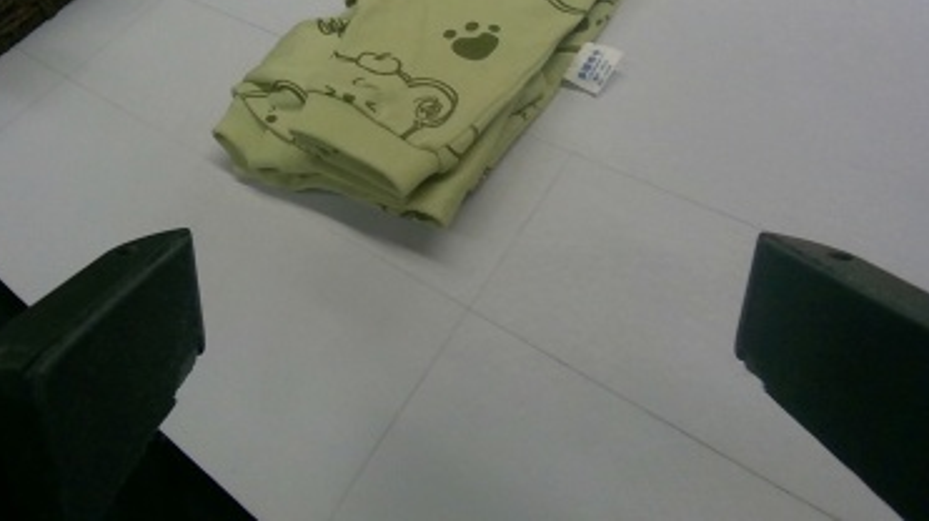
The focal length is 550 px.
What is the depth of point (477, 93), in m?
0.248
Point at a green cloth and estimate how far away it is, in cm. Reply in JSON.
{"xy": [389, 98], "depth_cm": 24.3}
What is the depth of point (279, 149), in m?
0.253
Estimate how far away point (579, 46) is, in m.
0.279
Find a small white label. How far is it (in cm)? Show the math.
Location: (597, 61)
Opposite edges: (581, 86), (606, 46)
Apparent size = √((606 − 581)² + (86 − 46)²) = 47 px
Actual size ≈ 2.5 cm
Distance from the camera = focal length × actual size ÷ apparent size = 550 × 2.5 ÷ 47 = 29.3 cm
